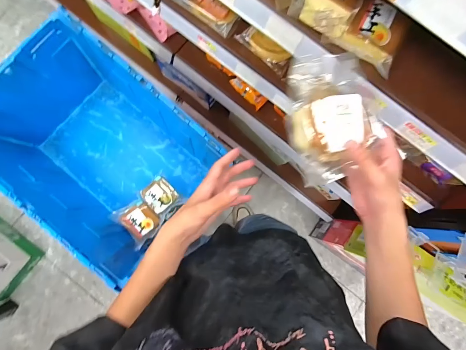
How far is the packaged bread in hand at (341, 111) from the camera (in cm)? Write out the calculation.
Endpoints: (330, 54), (330, 182)
Physical span ≈ 17.2 cm
Span in pixels = 182 - 54 = 128 px
Focal length ≈ 280 px
Depth = focal length × physical span / span in pixels = 280 × 17.2 / 128 = 37.6 cm
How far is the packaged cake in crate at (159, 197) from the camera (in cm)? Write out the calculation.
Endpoints: (149, 184), (169, 207)
Physical span ≈ 9.7 cm
Span in pixels = √((169 - 149)² + (207 - 184)²) = 30 px
Depth = focal length × physical span / span in pixels = 280 × 9.7 / 30 = 90.5 cm
